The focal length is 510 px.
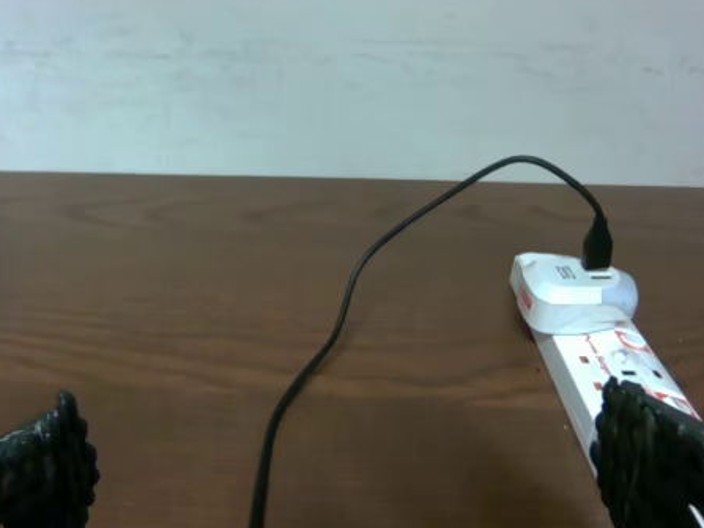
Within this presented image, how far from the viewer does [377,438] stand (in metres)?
0.292

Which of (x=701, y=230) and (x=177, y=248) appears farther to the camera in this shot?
(x=701, y=230)

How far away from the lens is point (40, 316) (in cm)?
37.9

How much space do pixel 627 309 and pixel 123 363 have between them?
1.082 feet

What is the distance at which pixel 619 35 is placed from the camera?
1.740 feet

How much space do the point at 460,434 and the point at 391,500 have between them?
61 millimetres

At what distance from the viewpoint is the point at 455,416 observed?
30.7 cm

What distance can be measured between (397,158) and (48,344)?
40.7 cm

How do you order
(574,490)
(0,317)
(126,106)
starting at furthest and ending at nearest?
(126,106)
(0,317)
(574,490)

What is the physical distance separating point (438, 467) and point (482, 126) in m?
0.415

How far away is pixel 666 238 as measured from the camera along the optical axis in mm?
504

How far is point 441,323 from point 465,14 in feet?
1.091

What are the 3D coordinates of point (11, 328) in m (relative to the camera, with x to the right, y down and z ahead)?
(-0.252, 0.048, 0.366)

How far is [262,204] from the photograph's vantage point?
0.551 meters

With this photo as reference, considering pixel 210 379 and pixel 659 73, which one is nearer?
pixel 210 379

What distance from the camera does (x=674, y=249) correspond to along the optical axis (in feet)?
1.596

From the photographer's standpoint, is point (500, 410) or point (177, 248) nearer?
point (500, 410)

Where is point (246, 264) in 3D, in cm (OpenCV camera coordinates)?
(-9.3, 0.0, 44.8)

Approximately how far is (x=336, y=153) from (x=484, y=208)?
0.181 meters

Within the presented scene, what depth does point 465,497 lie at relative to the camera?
0.861 feet

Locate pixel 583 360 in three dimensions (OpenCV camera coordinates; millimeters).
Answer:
(139, 58, 313)

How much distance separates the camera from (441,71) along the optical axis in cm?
55.0

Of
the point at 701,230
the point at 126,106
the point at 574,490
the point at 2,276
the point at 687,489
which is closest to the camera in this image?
the point at 687,489
